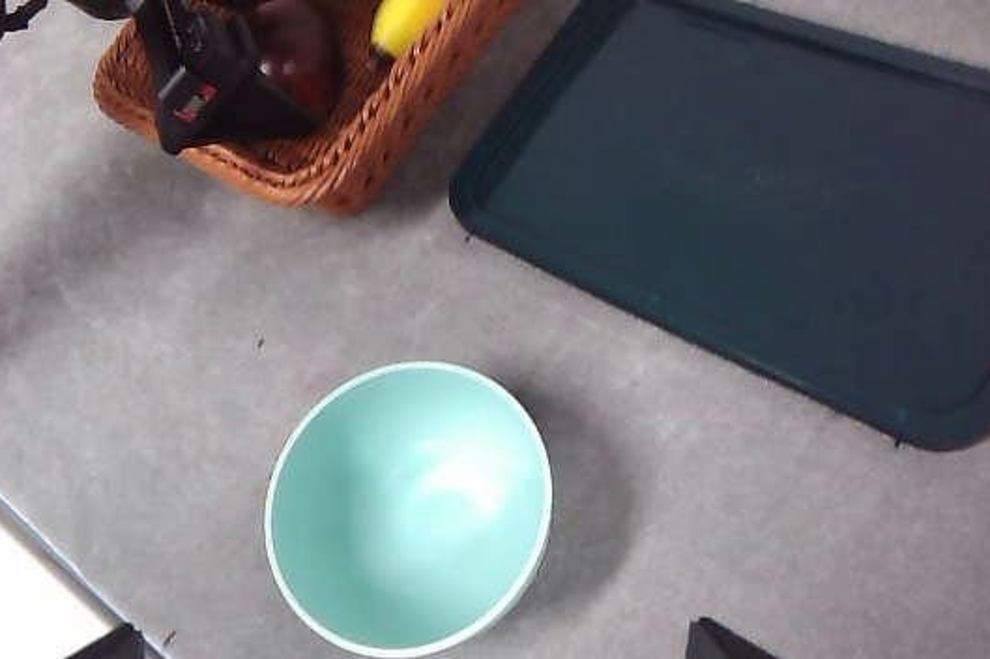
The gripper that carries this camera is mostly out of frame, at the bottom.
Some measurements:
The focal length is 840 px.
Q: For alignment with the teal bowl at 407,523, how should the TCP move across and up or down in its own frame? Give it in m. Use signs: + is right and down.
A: -0.004, 0.099
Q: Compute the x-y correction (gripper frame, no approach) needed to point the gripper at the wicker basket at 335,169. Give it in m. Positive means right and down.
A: -0.037, -0.050
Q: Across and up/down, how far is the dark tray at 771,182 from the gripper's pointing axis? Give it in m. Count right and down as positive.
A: 0.158, -0.045
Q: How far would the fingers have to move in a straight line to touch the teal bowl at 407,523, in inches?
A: 10.3
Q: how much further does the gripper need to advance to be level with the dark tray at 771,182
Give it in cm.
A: 28.9
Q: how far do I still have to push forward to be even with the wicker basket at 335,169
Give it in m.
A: 0.308
